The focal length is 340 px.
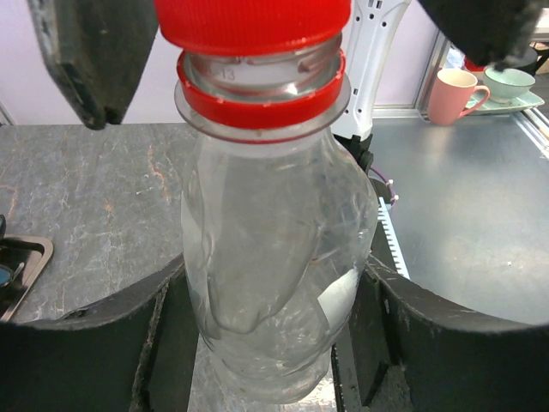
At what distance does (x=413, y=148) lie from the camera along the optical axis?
72.1 cm

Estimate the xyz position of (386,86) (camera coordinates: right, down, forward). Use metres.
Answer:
(0.253, -0.286, 0.793)

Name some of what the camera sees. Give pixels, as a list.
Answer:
- clear bottle (274, 214)

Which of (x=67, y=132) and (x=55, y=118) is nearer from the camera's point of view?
(x=67, y=132)

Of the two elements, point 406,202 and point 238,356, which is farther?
point 406,202

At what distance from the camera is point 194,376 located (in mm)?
411

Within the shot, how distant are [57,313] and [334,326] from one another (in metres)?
0.502

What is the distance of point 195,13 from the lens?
0.172ft

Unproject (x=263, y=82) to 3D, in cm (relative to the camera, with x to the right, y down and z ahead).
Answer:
(-0.3, -2.3, 6.1)

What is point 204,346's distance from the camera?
1.425ft

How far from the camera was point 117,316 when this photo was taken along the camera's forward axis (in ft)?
0.239

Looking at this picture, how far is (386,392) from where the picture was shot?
90mm

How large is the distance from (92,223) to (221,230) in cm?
58.1

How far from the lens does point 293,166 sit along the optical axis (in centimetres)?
7.7

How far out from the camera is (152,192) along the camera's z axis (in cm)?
62.7

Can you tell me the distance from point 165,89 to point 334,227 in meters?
0.780

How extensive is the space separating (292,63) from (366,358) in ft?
0.307

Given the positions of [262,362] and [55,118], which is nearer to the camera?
[262,362]
